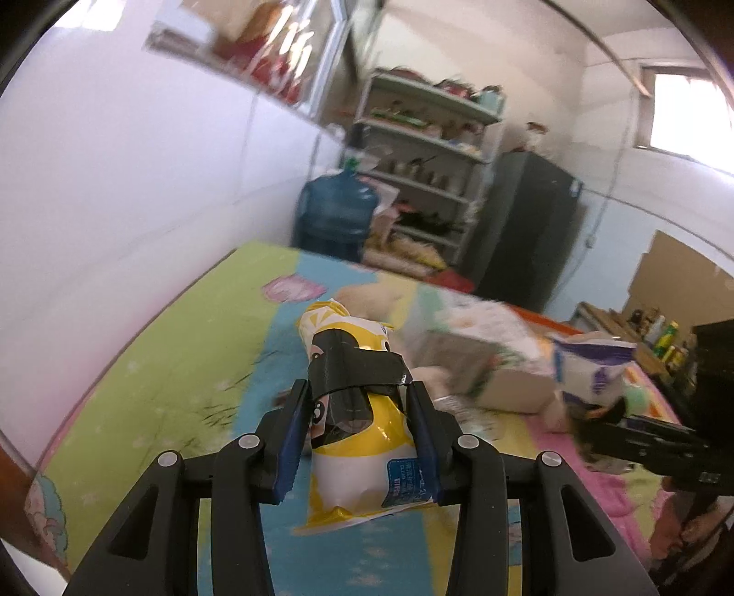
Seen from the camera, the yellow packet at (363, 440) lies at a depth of 0.09 metres.
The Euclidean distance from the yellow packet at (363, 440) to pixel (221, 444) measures 0.12 metres.
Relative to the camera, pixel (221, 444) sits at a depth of 0.15 metres.
